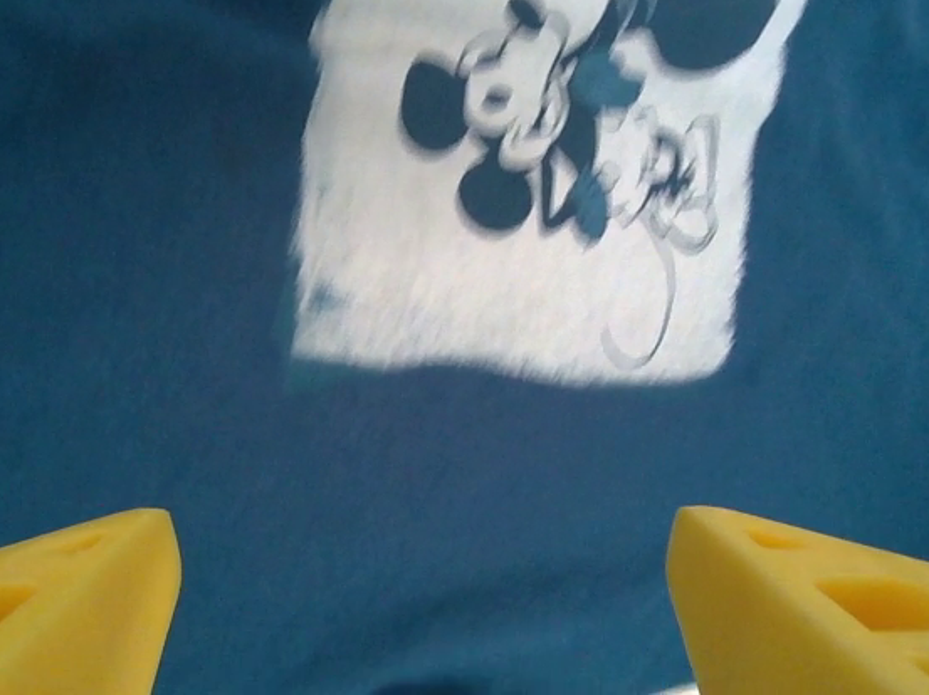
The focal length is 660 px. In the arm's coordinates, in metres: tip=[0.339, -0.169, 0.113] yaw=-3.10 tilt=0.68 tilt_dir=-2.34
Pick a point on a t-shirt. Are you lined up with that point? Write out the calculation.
T-shirt: at (420, 240)
Where the gripper would land if lowered straight down: (249, 433)
Error right in the picture ≈ 0.051 m
Error up in the picture ≈ 0.050 m
Picture right, in the arm's axes = (cos(yaw), sin(yaw)) = (cos(-3.10), sin(-3.10)) = (-0.999, -0.042)
Picture up, in the arm's axes = (-sin(yaw), cos(yaw)) = (0.042, -0.999)
Move = error right * picture right + error up * picture up = 0.051 * (-0.999, -0.042) + 0.050 * (0.042, -0.999) = (-0.049, -0.052) m
Goal = tip + move = (0.339, -0.169) + (-0.049, -0.052) = (0.290, -0.221) m
Distance to move = sqrt((-0.049)^2 + (-0.052)^2) = 0.071 m
Lined up (within 0.02 m)? 0.071 >= 0.02, so no
